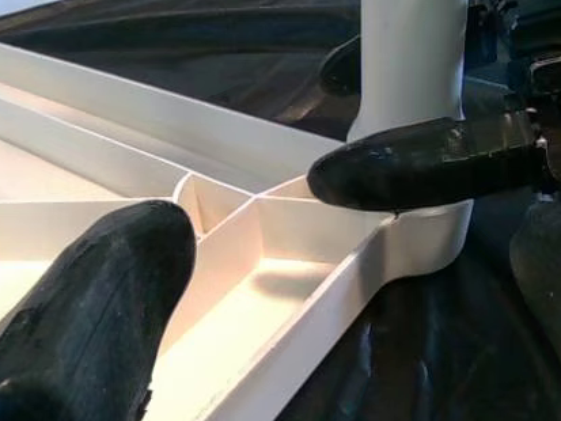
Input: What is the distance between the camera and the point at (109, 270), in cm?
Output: Approx. 7 cm
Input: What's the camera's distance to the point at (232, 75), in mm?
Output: Approx. 391 mm
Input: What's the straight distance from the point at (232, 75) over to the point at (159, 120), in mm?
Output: Approx. 112 mm
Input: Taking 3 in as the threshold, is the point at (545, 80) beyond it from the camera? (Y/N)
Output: Y
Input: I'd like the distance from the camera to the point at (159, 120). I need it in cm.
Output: Approx. 29 cm
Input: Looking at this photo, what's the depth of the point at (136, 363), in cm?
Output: Approx. 8 cm
